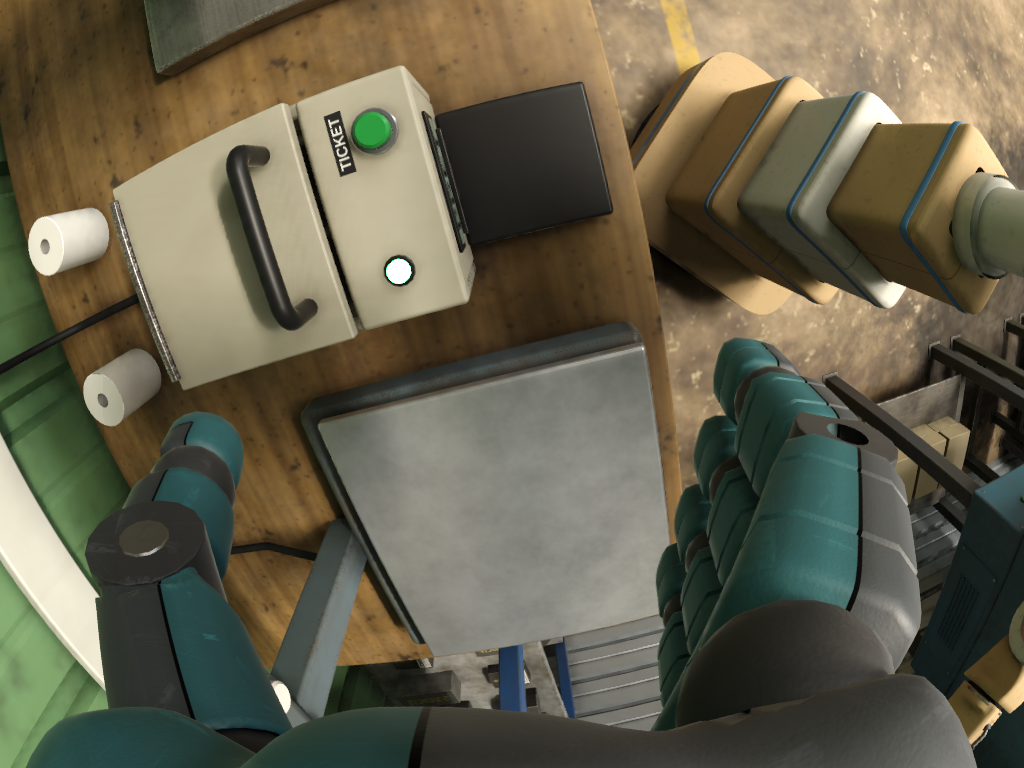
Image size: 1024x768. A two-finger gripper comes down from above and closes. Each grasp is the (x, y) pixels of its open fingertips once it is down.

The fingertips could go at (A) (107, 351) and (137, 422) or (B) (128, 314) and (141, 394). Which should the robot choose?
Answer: A

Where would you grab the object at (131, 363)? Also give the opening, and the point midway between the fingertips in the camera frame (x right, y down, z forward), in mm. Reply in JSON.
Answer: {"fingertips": [[101, 356], [138, 419]], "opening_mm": 80, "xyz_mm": [-417, 5, 445]}

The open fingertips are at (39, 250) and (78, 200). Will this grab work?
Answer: Yes

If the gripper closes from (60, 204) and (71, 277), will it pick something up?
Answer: Yes

